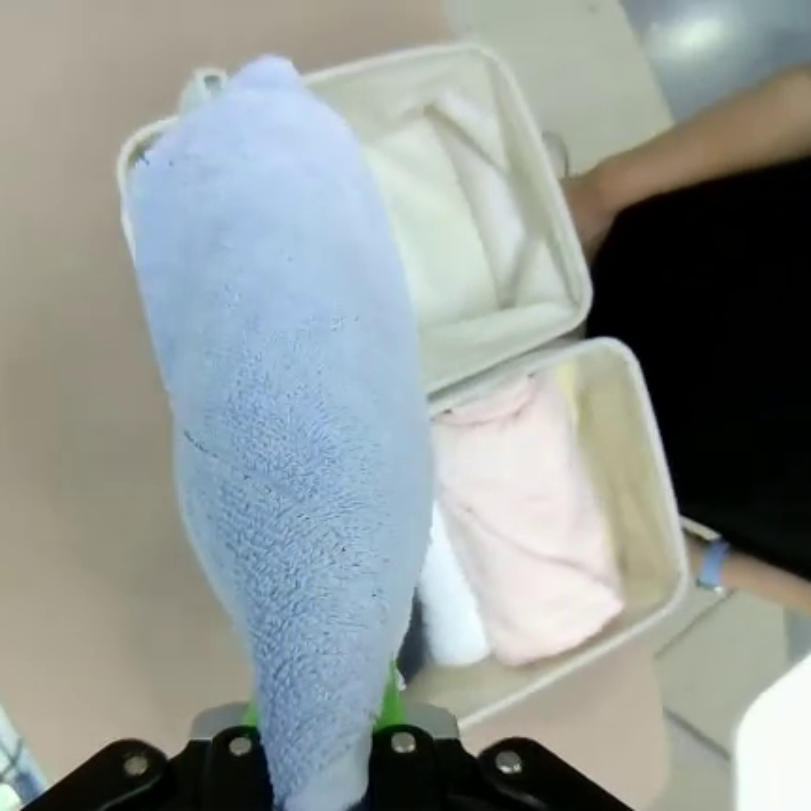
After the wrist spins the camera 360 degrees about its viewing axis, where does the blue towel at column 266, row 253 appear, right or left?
Left
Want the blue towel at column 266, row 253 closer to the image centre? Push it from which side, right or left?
Left
